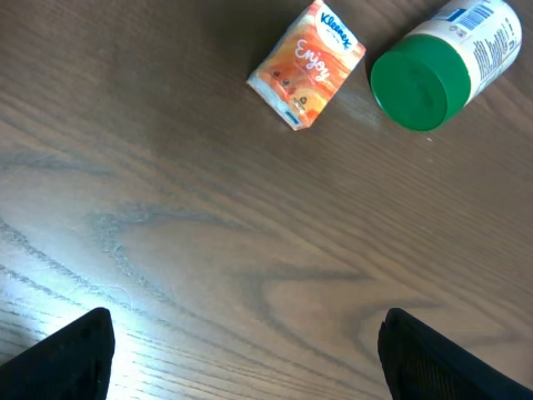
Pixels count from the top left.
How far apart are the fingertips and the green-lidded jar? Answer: Roughly 0.231 meters.
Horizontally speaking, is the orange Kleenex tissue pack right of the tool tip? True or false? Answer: True.
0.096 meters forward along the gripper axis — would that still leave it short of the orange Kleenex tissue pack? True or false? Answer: True.
